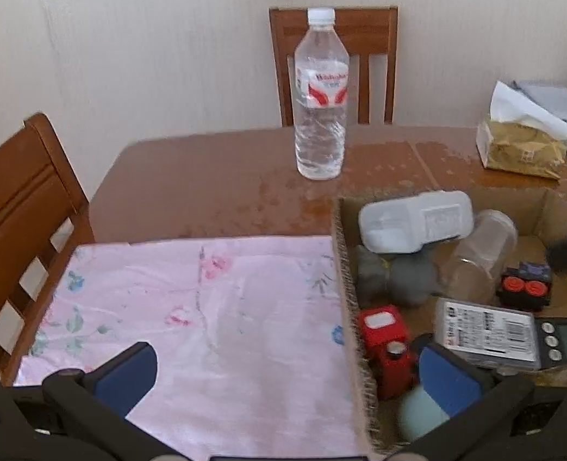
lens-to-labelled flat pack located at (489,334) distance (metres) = 0.271
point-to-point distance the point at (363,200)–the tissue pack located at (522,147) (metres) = 0.316
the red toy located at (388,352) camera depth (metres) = 0.240
